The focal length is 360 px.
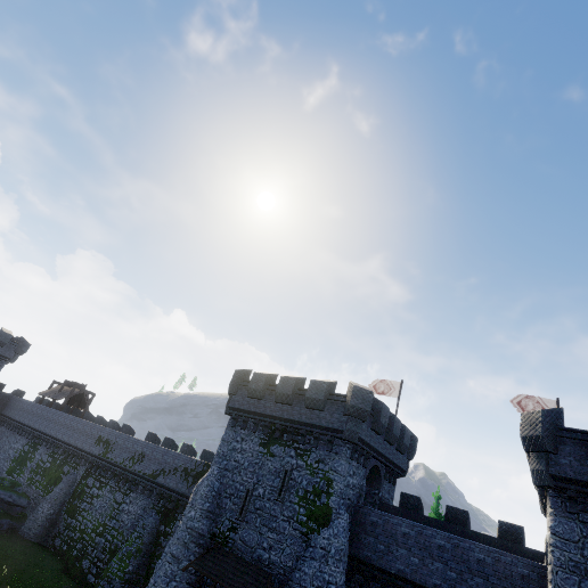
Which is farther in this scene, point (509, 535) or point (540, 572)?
point (509, 535)

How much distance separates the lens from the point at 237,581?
19.8 m

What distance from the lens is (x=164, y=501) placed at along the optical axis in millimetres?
29848

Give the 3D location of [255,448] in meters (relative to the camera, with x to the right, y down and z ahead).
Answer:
(-2.47, 10.54, 24.74)

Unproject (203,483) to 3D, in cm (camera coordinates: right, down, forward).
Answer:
(-595, 1283, 2476)

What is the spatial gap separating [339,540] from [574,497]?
11.4 m

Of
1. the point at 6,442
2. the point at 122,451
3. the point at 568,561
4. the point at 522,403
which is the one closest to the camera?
the point at 568,561

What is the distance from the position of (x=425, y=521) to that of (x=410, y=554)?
4.09m

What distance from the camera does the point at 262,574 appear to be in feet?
64.9

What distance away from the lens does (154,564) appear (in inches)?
1077

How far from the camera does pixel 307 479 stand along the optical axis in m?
21.7

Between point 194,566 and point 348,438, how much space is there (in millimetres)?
11383

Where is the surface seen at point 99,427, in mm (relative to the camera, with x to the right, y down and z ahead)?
(-20005, 14164, 38930)

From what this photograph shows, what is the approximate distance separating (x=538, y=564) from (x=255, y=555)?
14303 millimetres

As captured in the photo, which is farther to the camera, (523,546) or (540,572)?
(523,546)

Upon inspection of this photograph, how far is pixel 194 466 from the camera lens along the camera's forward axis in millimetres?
29838

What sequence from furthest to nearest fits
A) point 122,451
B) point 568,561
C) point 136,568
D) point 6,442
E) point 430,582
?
1. point 6,442
2. point 122,451
3. point 136,568
4. point 430,582
5. point 568,561

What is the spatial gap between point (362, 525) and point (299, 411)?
7.38 metres

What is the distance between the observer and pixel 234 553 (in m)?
21.6

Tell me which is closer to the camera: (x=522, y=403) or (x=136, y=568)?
(x=522, y=403)

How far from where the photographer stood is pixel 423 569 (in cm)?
1876

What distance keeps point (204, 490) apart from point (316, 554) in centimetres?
879

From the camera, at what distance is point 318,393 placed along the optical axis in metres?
23.4
